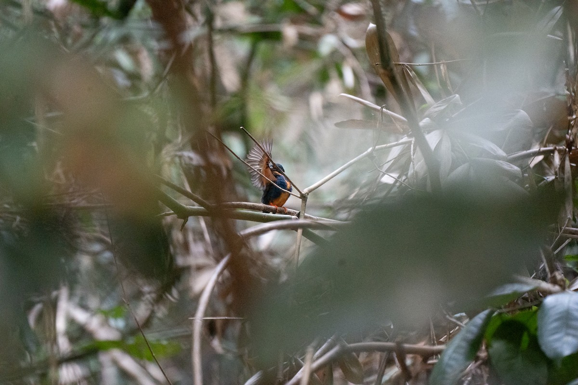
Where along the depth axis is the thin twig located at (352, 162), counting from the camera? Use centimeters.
87.6 cm
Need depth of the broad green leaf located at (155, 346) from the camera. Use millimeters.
1185 mm
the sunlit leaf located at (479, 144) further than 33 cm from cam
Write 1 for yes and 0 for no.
1
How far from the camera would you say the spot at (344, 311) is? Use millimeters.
543 mm
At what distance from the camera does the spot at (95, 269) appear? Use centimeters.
129.6 cm
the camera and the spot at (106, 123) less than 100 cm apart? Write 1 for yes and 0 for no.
1
